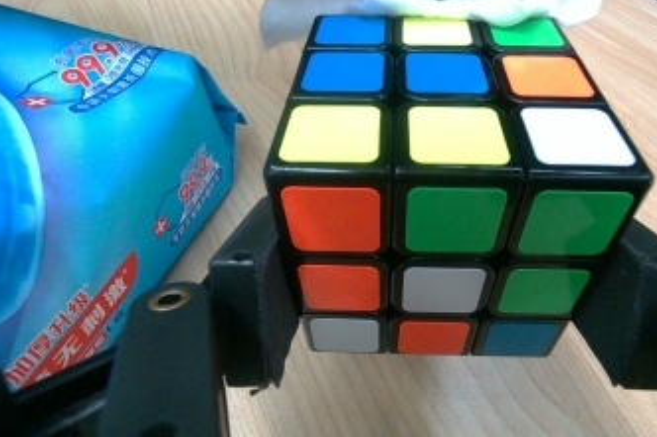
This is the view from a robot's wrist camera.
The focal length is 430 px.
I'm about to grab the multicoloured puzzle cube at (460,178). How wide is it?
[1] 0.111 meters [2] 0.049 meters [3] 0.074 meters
2
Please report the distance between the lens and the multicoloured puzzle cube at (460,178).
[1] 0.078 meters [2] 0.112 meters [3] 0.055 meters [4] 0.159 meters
3
